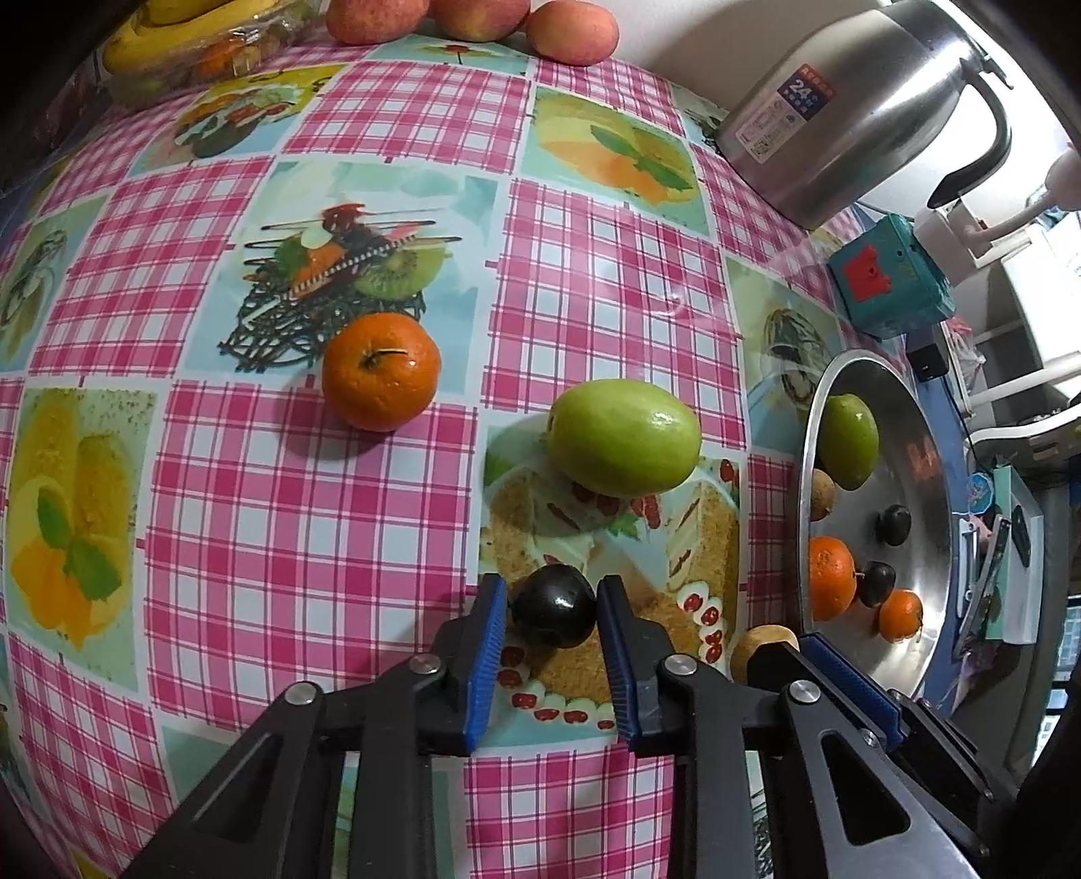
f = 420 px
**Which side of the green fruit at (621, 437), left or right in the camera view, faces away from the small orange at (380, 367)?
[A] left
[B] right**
B

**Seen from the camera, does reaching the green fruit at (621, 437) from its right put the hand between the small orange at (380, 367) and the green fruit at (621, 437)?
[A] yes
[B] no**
B

